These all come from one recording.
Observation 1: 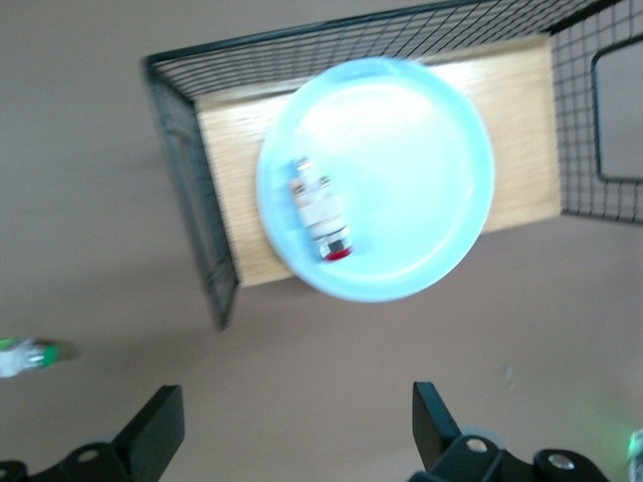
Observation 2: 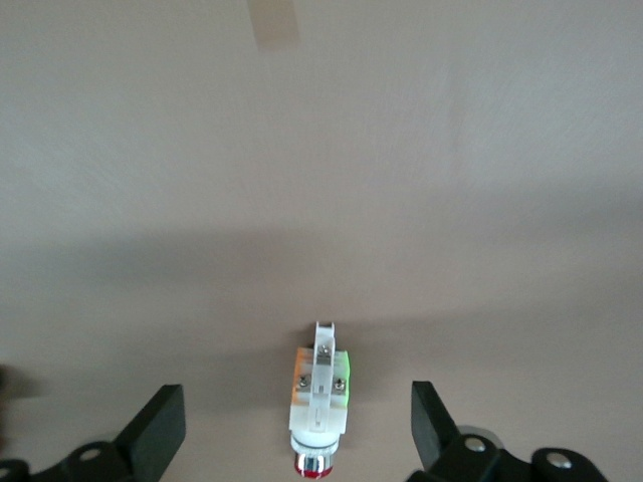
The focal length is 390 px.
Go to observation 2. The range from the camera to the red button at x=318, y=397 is 0.20 meters.
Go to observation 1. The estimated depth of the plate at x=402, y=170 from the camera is 0.32 meters.
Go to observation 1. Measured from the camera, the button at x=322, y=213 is 0.28 meters away.
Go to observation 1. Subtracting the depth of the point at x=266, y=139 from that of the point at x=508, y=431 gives 0.29 meters.
